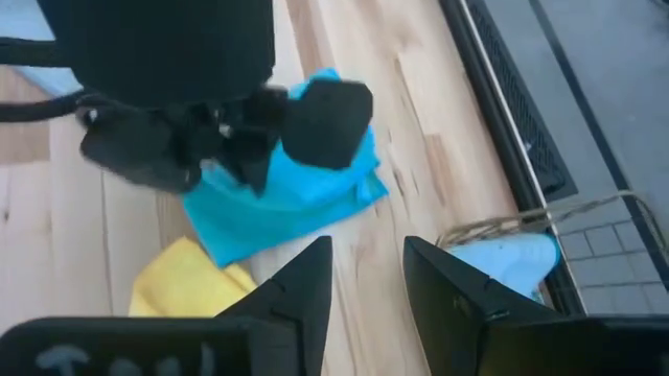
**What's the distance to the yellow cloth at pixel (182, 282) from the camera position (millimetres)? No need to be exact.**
303

